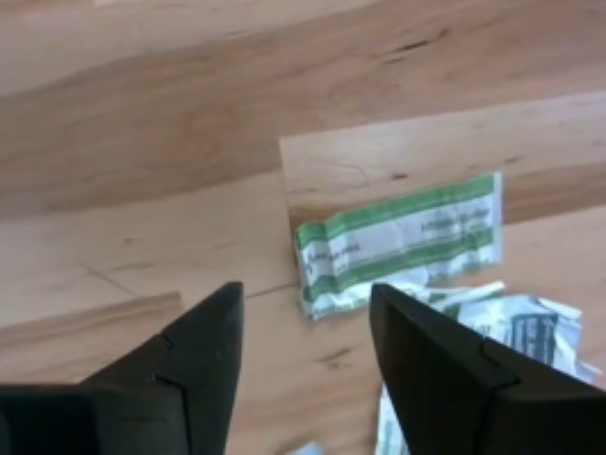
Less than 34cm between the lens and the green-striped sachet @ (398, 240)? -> yes
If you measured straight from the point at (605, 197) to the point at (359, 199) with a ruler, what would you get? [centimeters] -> 10.3cm
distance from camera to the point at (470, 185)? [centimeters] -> 15.3cm
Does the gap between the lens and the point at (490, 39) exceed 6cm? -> yes
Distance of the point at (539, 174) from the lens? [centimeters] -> 16.0cm
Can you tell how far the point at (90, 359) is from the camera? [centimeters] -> 12.9cm
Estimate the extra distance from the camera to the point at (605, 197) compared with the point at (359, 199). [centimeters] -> 2.8cm
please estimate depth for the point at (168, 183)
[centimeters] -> 12.5cm
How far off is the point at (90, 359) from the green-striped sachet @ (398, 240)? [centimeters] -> 11.3cm
